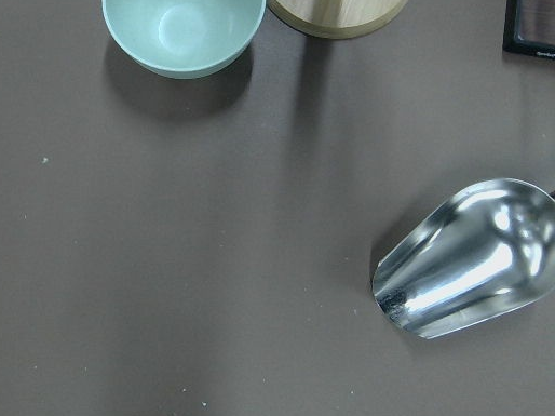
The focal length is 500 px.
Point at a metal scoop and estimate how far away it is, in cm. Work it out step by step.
Location: (476, 262)
Edges: (447, 201), (489, 318)
Span in the image = √((489 − 447)² + (318 − 201)²) = 124 px
True span ≈ 9.3 cm
Distance = focal length × true span / span in the image = 500 × 9.3 / 124 = 37.5 cm
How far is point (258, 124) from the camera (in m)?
0.445
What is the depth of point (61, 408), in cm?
40.2
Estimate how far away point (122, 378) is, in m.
0.406
